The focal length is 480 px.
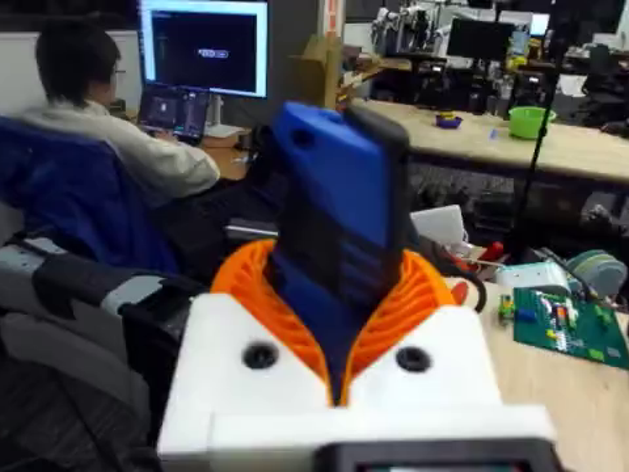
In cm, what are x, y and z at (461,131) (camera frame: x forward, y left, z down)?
(236.7, -73.2, -51.9)

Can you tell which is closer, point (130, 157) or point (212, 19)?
point (130, 157)

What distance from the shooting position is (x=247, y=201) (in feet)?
3.564

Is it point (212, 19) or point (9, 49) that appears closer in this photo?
point (212, 19)

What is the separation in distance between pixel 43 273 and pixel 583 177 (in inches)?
81.38

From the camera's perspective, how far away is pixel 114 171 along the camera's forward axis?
1.278 metres

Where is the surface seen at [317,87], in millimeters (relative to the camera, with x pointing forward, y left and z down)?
(2174, -15, -679)

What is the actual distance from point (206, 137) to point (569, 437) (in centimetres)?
169.2

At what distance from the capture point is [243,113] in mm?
2241

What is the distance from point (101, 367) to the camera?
434 mm

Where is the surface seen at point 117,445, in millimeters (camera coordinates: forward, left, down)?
(1521, 619, 657)

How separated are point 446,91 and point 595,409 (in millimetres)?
2424

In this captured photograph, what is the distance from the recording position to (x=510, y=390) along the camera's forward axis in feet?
2.054

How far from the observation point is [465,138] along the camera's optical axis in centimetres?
223.8

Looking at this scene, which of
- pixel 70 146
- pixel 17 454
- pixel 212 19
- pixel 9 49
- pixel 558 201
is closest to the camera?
pixel 70 146

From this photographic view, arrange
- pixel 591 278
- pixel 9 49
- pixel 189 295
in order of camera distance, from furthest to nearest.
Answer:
pixel 9 49 > pixel 591 278 > pixel 189 295

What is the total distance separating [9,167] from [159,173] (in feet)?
1.304

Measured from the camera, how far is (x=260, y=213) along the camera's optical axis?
41.91 inches

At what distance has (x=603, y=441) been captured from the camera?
0.558 m

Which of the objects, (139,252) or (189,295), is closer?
(189,295)

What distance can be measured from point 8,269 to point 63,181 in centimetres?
97.6

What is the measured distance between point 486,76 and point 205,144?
378.3 cm

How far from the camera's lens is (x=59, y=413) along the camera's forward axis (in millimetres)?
1638
